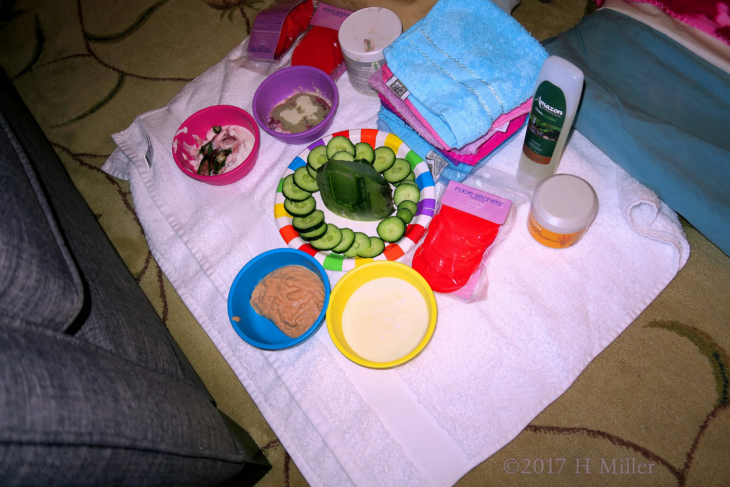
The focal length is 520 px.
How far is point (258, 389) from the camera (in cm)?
74.3
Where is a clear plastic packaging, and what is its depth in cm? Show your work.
Location: (467, 231)
Edge pixels: (439, 291), (498, 170)
Size in pixels = sqrt((498 - 439)^2 + (291 - 170)^2) = 135 px
Actual size: about 19.0 cm
Distance = focal length * actual size / size in pixels = 520 * 19.0 / 135 = 73.2 cm
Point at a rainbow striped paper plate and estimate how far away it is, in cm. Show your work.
Location: (354, 225)
Edge pixels: (282, 236), (430, 175)
Size in pixels = sqrt((430 - 282)^2 + (236 - 175)^2) = 160 px
Actual size: about 23.3 cm
Distance = focal length * actual size / size in pixels = 520 * 23.3 / 160 = 75.7 cm
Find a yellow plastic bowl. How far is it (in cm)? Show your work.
Location: (361, 280)
Edge pixels: (329, 332), (424, 280)
Size in pixels = sqrt((424 - 329)^2 + (332 - 280)^2) = 108 px
Actual size: about 14.6 cm
Distance = focal length * actual size / size in pixels = 520 * 14.6 / 108 = 70.3 cm
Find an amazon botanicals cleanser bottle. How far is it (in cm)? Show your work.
Location: (549, 120)
Edge pixels: (530, 188), (565, 60)
Size in pixels = sqrt((565 - 530)^2 + (188 - 60)^2) = 133 px
Actual size: about 16.4 cm
Distance = focal length * actual size / size in pixels = 520 * 16.4 / 133 = 64.1 cm
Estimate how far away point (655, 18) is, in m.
0.773
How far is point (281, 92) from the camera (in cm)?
87.8
